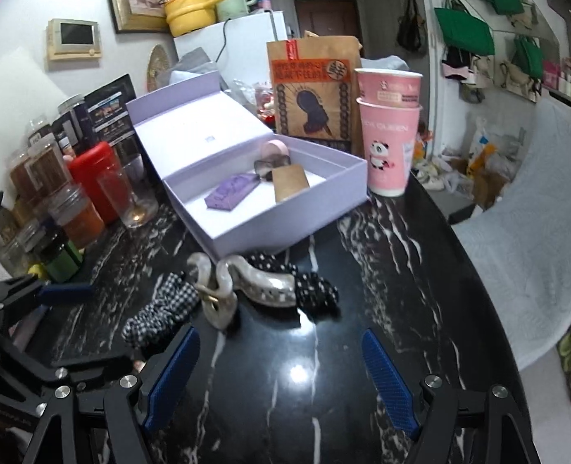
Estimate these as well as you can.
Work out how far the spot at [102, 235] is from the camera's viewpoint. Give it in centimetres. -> 37.5 centimetres
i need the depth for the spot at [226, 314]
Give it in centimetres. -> 20.5 centimetres
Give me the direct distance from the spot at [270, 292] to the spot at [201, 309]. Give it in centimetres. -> 8.1 centimetres
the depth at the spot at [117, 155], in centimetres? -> 45.1 centimetres
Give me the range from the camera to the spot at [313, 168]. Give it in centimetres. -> 40.4 centimetres
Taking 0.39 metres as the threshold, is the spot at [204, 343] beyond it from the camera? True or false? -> false
